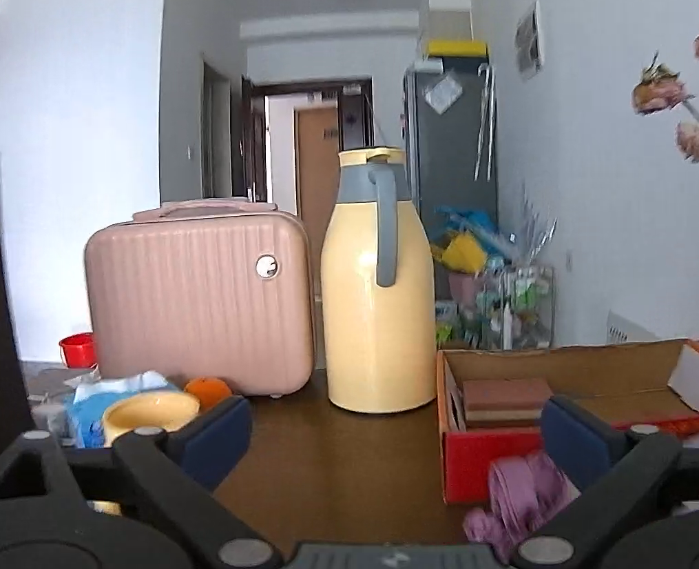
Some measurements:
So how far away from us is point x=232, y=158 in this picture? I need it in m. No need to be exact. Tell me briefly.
Point x=232, y=158 appears at a camera distance of 4.3 meters.

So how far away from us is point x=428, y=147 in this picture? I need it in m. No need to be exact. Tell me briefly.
Point x=428, y=147 appears at a camera distance of 3.2 meters.

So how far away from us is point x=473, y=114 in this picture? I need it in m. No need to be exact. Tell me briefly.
Point x=473, y=114 appears at a camera distance of 3.1 meters.

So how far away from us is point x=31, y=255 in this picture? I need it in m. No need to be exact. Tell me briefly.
Point x=31, y=255 appears at a camera distance of 2.8 meters.

